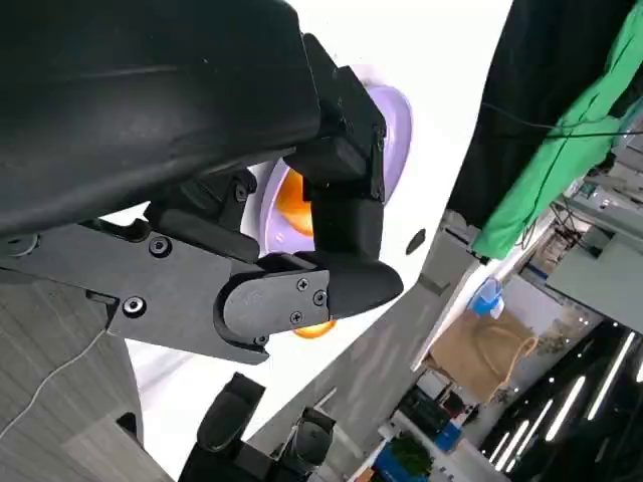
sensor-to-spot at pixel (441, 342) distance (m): 1.33
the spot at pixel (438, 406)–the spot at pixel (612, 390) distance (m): 2.20
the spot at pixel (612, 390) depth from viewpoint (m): 4.31
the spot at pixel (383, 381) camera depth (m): 4.50
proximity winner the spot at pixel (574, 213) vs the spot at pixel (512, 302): spot at pixel (574, 213)
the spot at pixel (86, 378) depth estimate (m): 1.32
